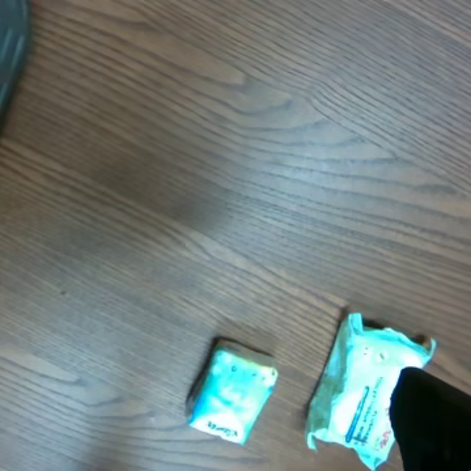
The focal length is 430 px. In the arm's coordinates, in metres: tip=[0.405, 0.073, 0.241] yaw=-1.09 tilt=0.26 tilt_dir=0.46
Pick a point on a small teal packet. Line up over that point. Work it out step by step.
Small teal packet: pixel (233, 386)
Spot straight below the gripper: (185, 218)
Error right in the image: about 0.039 m
Error up in the image: about -0.131 m
Image right, in the arm's axes = (cos(yaw), sin(yaw)) = (cos(-1.09), sin(-1.09)) = (0.462, -0.887)
Image up, in the arm's axes = (-sin(yaw), cos(yaw)) = (0.887, 0.462)
Move = error right * image right + error up * image up = 0.039 * (0.462, -0.887) + (-0.131) * (0.887, 0.462) = (-0.098, -0.095) m
Target = tip + move = (0.405, 0.073) + (-0.098, -0.095) = (0.307, -0.022) m
Length of the move = sqrt((-0.098)^2 + (-0.095)^2) = 0.136 m
Lined up to begin with (within 0.02 m)? 0.136 >= 0.02, so no
